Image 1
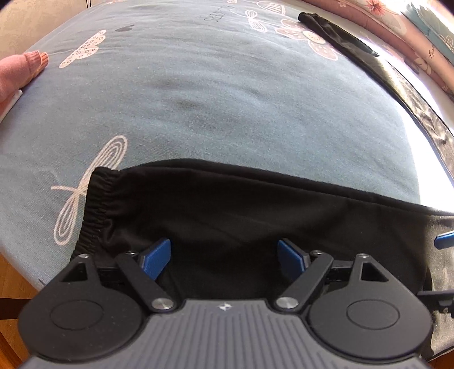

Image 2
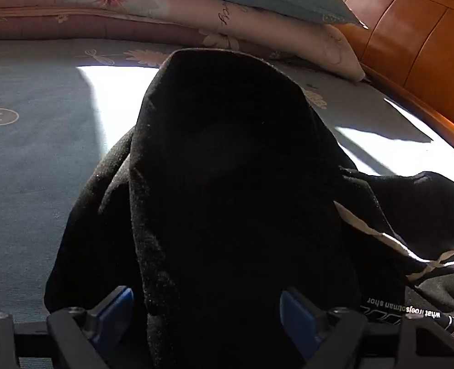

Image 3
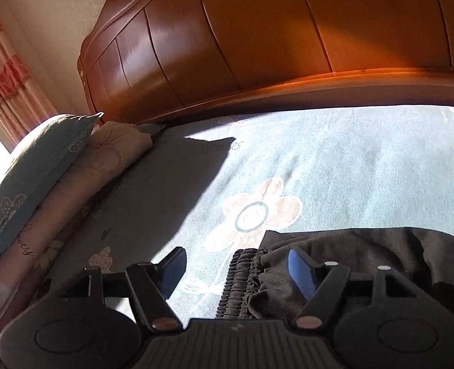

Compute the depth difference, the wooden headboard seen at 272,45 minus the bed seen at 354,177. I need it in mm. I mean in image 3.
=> The wooden headboard seen at 272,45 is 165mm farther back.
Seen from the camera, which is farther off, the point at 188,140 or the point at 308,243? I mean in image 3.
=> the point at 188,140
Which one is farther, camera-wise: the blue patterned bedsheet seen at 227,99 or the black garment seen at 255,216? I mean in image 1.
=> The blue patterned bedsheet is further away.
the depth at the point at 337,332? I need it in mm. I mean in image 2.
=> Roughly 80mm from the viewpoint.
